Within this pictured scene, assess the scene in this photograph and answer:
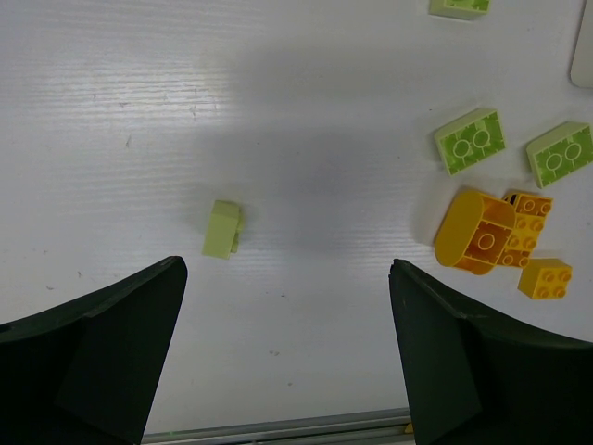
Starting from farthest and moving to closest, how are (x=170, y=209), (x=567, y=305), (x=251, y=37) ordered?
(x=567, y=305) → (x=170, y=209) → (x=251, y=37)

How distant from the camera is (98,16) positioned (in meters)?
0.224

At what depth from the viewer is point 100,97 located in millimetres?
239

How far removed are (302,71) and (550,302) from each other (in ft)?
1.043

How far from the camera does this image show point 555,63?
270mm

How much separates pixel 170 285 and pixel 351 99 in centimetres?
18.7

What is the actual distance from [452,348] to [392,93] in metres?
0.224

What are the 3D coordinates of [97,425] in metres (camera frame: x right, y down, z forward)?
(-0.052, 0.052, 0.093)

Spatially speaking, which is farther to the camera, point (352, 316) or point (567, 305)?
point (567, 305)

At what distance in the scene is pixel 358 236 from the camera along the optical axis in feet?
0.978

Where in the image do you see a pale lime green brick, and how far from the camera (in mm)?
[222, 229], 251 mm

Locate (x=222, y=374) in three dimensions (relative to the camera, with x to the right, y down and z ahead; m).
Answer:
(-0.067, 0.134, 0.328)

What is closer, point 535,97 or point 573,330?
point 535,97

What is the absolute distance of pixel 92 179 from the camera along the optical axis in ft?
0.840

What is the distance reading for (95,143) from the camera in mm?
248

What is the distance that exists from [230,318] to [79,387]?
227mm

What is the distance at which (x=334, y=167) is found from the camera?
0.904 ft

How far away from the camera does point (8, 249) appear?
26.5cm
